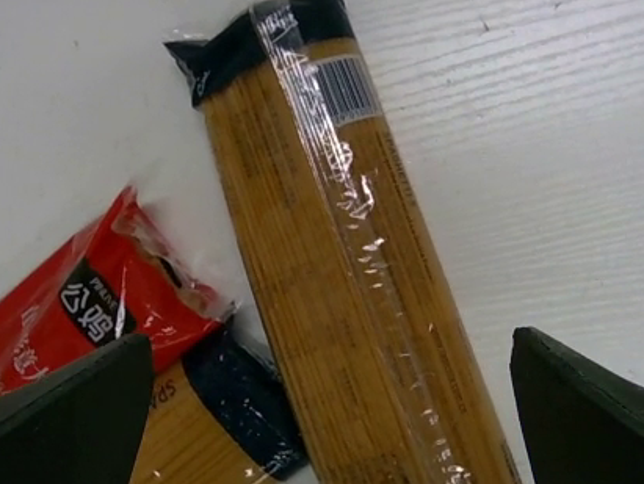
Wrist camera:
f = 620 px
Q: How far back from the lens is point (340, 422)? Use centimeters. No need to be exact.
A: Approximately 24 cm.
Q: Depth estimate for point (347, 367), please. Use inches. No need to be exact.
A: Approximately 10 in.
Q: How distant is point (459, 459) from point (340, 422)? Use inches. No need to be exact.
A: Approximately 2 in.
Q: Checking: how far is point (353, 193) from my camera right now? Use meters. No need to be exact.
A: Approximately 0.24 m.
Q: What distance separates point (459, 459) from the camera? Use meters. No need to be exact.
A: Approximately 0.23 m.
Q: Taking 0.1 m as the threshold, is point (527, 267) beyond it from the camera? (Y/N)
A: Y.
